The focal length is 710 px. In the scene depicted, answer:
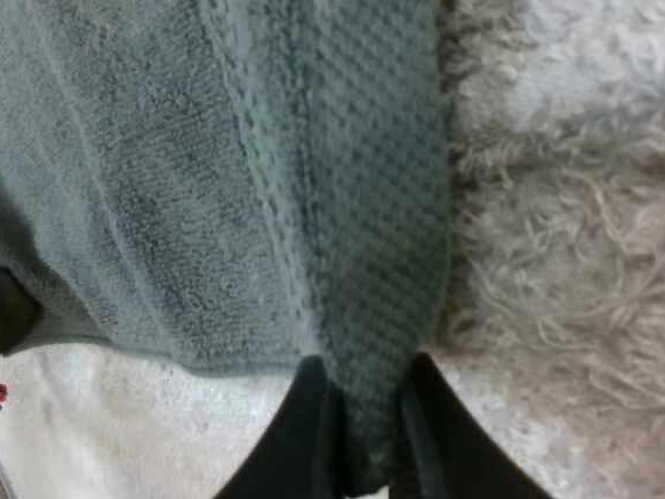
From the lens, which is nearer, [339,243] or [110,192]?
[339,243]

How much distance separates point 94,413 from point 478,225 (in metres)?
0.251

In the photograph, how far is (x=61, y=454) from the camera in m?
0.388

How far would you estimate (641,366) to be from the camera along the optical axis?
0.104 meters

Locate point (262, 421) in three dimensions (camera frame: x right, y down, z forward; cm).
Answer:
(-2.0, 4.9, 20.0)

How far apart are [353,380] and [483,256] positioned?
3.2 cm

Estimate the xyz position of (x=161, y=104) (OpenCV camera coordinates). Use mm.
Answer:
(-41, -35, 171)

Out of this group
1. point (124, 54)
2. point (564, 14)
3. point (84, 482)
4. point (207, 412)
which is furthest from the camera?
point (84, 482)

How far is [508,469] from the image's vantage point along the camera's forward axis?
0.245ft

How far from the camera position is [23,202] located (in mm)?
276

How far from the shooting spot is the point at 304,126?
0.375 ft

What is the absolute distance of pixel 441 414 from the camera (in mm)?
89

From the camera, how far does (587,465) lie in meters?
0.118

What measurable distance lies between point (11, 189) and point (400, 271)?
0.216 m

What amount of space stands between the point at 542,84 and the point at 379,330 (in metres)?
0.043

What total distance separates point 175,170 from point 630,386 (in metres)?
0.117

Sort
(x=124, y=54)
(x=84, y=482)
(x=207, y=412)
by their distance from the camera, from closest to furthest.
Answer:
(x=124, y=54), (x=207, y=412), (x=84, y=482)

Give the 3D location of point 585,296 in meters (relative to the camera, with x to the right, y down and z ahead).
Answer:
(0.038, 0.007, 0.107)

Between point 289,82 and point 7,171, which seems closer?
point 289,82

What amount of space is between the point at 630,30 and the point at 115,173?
14.6 cm

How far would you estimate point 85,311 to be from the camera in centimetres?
27.3

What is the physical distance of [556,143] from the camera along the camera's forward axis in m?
0.102
